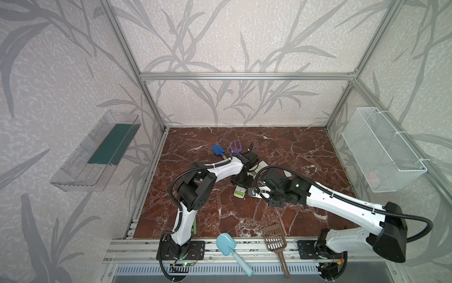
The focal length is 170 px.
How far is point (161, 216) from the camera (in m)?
0.857
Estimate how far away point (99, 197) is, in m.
0.727
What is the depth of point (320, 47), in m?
0.881
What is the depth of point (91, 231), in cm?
68.6
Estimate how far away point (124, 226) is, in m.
0.866
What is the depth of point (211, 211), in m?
0.872
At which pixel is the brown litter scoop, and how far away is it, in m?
(274, 237), 0.793 m
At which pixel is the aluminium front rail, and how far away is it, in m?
(131, 250), 0.773 m
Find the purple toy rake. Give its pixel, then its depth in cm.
(236, 150), 111.8 cm
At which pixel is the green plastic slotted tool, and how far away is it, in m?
(195, 230), 0.810 m
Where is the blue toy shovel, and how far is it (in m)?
(218, 150), 1.111 m
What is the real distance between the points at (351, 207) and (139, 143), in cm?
104.7
